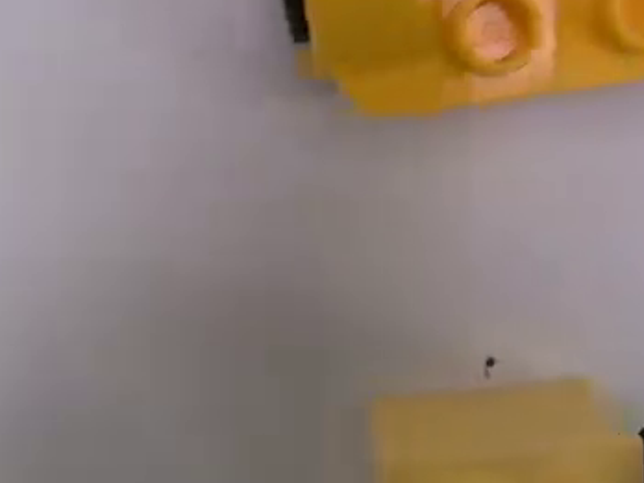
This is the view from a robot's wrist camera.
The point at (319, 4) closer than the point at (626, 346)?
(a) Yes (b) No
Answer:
(a)
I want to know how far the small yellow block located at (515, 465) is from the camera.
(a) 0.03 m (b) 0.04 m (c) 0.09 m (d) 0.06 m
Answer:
(c)
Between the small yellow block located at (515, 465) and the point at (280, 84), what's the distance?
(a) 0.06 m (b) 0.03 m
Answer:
(a)
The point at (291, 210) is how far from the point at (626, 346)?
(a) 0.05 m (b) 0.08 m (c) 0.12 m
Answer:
(a)
